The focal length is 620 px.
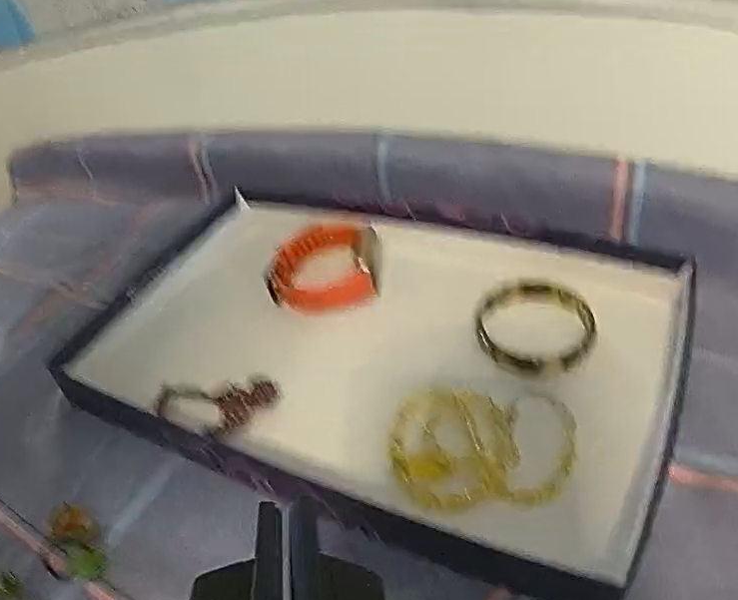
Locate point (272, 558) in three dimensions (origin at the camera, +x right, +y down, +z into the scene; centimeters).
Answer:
(-1.5, 4.3, 9.4)

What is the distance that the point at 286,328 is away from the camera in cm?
33.1

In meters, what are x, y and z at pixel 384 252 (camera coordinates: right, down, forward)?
(0.010, -0.029, 0.368)

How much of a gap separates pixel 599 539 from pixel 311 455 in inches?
5.08

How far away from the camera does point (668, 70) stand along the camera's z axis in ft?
1.027

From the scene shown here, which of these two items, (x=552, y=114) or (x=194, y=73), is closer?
(x=552, y=114)

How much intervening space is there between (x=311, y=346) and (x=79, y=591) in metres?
0.167

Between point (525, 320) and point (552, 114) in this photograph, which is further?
point (552, 114)

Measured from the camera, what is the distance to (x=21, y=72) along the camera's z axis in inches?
22.31

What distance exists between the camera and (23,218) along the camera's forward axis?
20.46 inches

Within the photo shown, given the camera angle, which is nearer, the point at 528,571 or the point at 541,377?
the point at 528,571

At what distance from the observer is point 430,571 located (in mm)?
213

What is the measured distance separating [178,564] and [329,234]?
0.713ft

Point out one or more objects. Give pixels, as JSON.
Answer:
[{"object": "box", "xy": [670, 397]}, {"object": "orange band", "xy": [326, 270]}, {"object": "dark bangle", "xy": [537, 324]}]

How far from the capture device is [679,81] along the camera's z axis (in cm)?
31.3

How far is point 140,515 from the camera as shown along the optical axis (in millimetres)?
248

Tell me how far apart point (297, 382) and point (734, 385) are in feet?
0.713

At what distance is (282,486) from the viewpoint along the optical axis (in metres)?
0.234
